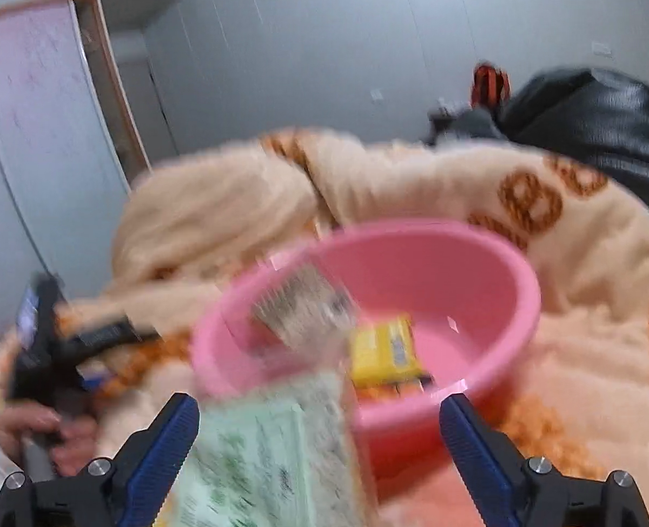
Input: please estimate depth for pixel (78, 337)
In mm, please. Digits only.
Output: 174
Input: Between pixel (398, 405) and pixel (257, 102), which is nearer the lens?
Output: pixel (398, 405)
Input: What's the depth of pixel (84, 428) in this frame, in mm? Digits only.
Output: 161
